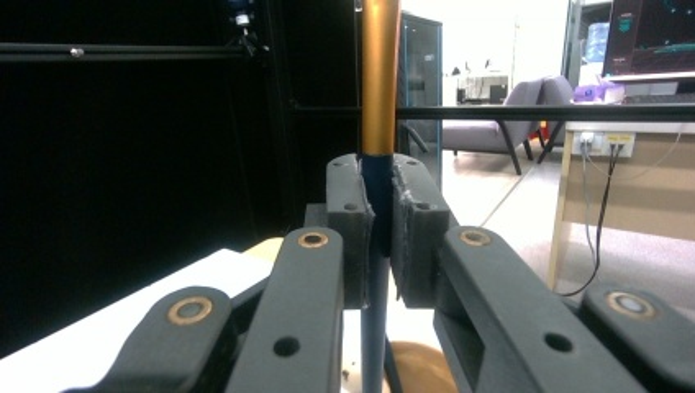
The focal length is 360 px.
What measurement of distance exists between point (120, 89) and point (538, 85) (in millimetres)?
3201

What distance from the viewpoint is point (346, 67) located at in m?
1.313

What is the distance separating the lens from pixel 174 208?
1.201 meters

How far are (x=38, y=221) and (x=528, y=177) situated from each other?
123.13 inches

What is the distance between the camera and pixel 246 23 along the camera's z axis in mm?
1237

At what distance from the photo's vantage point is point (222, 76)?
4.147 feet

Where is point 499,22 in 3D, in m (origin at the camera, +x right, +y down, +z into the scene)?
(2.100, -2.406, 4.888)

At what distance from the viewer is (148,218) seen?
113.1 centimetres

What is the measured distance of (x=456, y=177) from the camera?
3.155m

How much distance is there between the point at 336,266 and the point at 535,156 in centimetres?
399.7

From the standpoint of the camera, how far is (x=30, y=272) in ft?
2.998

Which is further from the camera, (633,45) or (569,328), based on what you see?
(633,45)

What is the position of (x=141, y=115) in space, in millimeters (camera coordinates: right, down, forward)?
(-620, -244, 1070)

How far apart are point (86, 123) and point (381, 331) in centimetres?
113.6

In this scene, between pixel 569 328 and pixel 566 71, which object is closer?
pixel 569 328

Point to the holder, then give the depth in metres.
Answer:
(420, 367), 0.238 metres

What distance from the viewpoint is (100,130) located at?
99.1cm

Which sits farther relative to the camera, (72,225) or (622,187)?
(622,187)
